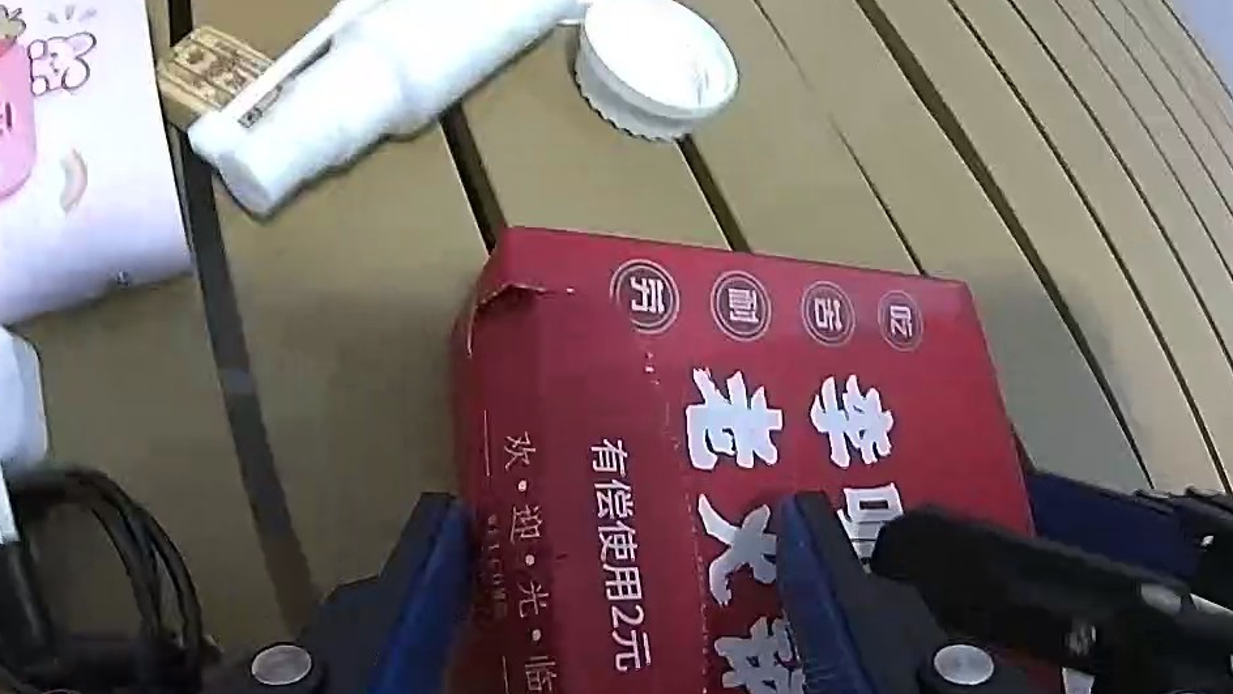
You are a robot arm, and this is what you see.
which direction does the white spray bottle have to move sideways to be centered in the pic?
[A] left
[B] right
B
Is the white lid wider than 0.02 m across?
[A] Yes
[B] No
A
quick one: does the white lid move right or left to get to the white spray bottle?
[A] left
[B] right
A
